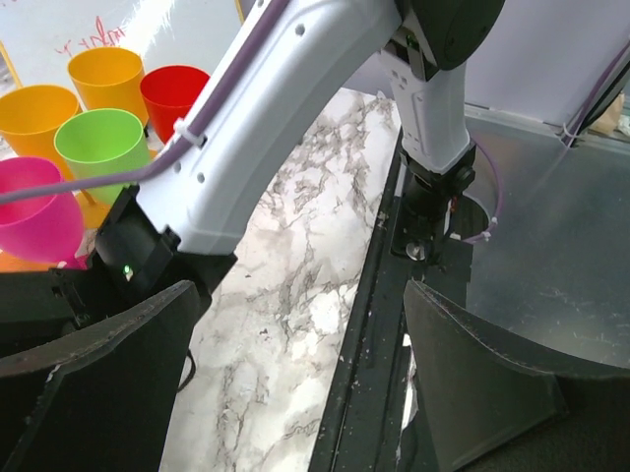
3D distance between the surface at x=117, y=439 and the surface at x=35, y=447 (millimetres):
27
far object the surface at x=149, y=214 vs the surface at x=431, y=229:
surface at x=431, y=229
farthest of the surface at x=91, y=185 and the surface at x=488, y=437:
surface at x=91, y=185
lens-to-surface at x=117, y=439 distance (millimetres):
89
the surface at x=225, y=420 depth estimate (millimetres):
402
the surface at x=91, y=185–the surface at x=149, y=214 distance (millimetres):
55
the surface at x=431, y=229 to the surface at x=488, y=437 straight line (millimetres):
506
